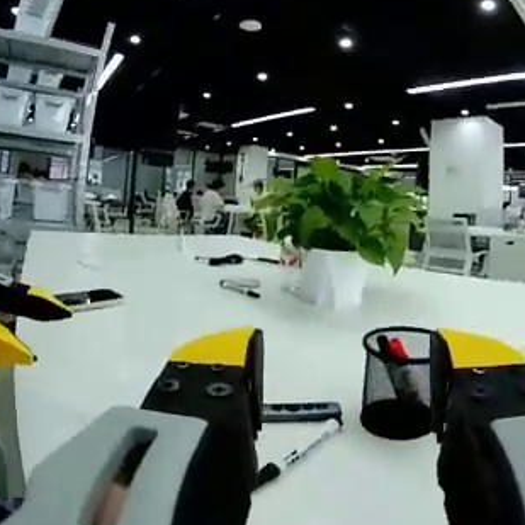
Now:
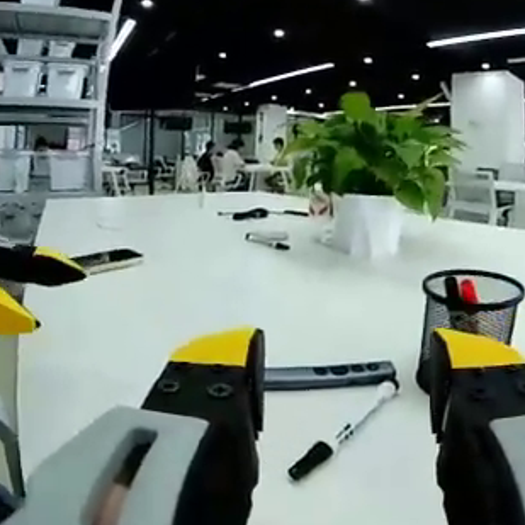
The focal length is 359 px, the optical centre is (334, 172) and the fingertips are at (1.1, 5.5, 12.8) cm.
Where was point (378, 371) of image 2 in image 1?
[325, 410]
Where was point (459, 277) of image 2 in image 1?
[391, 335]
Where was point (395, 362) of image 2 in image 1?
[341, 403]
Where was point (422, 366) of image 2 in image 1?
[365, 408]
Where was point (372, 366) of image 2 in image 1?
[321, 405]
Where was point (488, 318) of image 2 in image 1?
[416, 371]
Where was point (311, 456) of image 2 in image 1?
[263, 473]
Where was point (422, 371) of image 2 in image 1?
[365, 412]
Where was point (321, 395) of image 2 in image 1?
[276, 427]
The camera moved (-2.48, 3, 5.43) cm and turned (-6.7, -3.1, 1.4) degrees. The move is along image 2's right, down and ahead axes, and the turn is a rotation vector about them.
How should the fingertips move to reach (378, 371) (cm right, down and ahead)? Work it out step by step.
Match in image 1: (325, 410)
Lens distortion: too large to triangulate
Depth ~ 28.3 cm
Right of the camera ~ 3.9 cm
Down from the camera ~ 17.8 cm
Offset = (right, down, depth) - fingertips = (3.9, 17.8, 28.3) - (1.1, 5.5, 12.8) = (2.8, 12.3, 15.5) cm
If I closed now, would that point be between the fingertips? no
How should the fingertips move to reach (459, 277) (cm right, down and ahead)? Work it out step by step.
Match in image 1: (391, 335)
Lens distortion: too large to triangulate
Depth ~ 31.2 cm
Right of the camera ~ 11.8 cm
Down from the camera ~ 9.9 cm
Offset = (right, down, depth) - fingertips = (11.8, 9.9, 31.2) - (1.1, 5.5, 12.8) = (10.7, 4.4, 18.4) cm
If I closed now, would that point be between the fingertips? no
